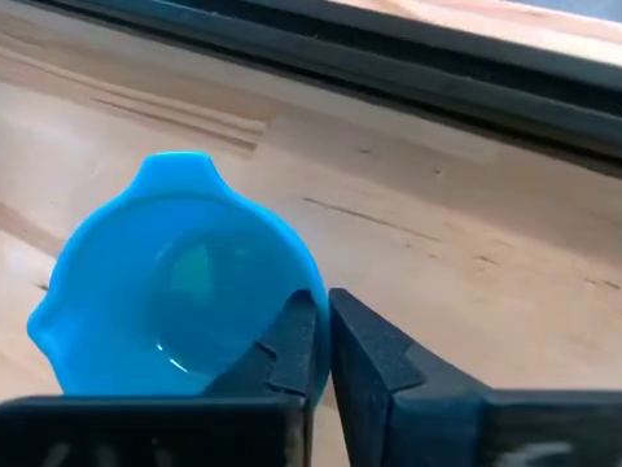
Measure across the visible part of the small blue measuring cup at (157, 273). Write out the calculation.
Physical span ≈ 6.6 cm
Opposite edges: (53, 273), (318, 273)
Apparent span = 318 − 53 = 265 px
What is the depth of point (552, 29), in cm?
11.4
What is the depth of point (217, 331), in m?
0.127
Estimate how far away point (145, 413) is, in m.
0.034
